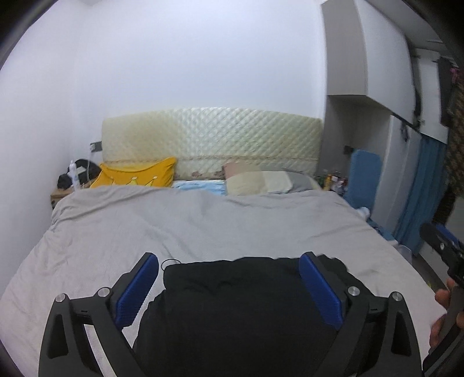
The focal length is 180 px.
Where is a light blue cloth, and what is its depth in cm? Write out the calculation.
Location: (199, 184)
Edges: (172, 187), (225, 187)
Size in pixels = 225 - 172 = 53 px
Actual size ~ 34.2 cm
Distance from the camera = focal length * actual size / size in pixels = 180 * 34.2 / 53 = 116.2 cm
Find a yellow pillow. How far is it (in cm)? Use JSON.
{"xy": [136, 177], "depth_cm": 104.6}
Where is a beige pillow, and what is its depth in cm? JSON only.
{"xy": [257, 183], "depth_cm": 105.7}
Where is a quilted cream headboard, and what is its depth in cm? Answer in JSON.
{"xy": [212, 145], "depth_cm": 119.7}
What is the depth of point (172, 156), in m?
1.187
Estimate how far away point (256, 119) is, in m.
1.151
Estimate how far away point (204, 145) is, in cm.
119.0
